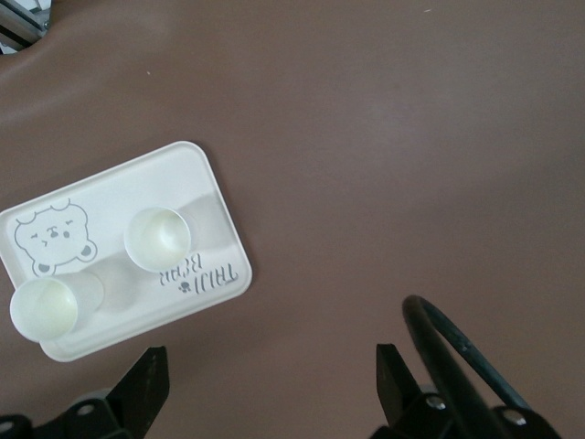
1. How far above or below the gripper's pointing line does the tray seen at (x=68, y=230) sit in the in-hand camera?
up by 0.4 inches
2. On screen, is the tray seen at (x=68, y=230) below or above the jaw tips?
above
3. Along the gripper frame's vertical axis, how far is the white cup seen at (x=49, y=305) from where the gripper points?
down by 2.5 inches
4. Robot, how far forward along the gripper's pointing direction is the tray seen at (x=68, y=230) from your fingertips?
~12.6 inches
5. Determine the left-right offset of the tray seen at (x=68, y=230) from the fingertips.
left by 11.6 inches
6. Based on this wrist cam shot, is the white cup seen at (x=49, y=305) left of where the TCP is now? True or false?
true
